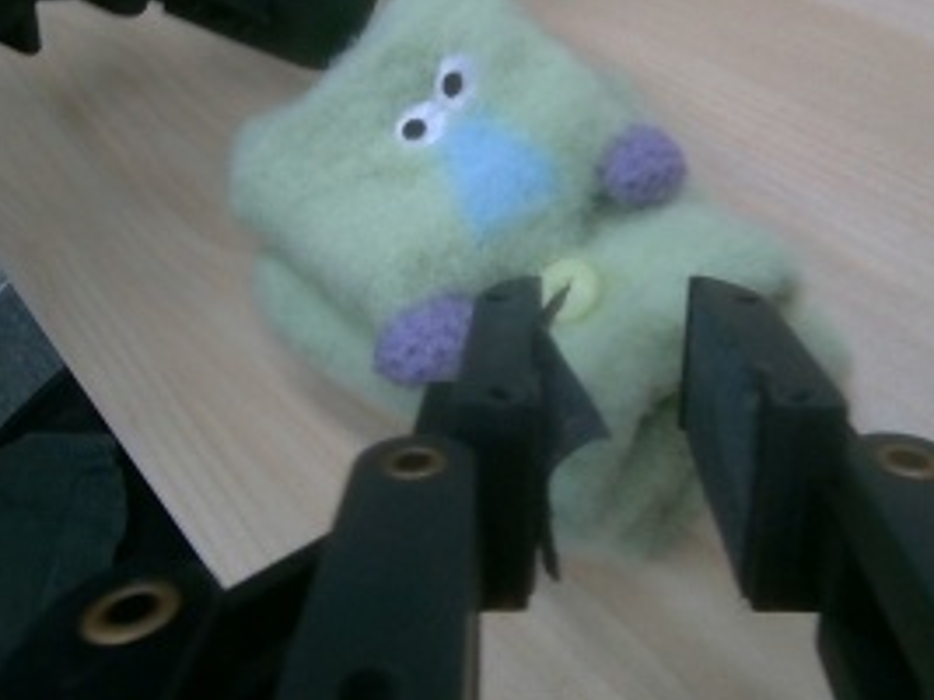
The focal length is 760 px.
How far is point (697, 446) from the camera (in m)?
0.095
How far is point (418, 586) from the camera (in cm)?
5.7
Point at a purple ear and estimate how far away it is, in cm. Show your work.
Location: (641, 173)
Edges: (613, 197), (670, 140)
Size in pixels = sqrt((670 - 613)^2 + (197 - 140)^2) = 81 px
Physical size ≈ 1.5 cm
Depth = focal length * physical size / size in pixels = 760 * 1.5 / 81 = 14.1 cm
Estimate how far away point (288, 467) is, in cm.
17.2
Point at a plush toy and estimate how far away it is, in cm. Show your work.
Location: (467, 169)
Edges: (398, 408), (638, 108)
Size in pixels = sqrt((638 - 398)^2 + (408 - 108)^2) = 384 px
Physical size ≈ 7.3 cm
Depth = focal length * physical size / size in pixels = 760 * 7.3 / 384 = 14.4 cm
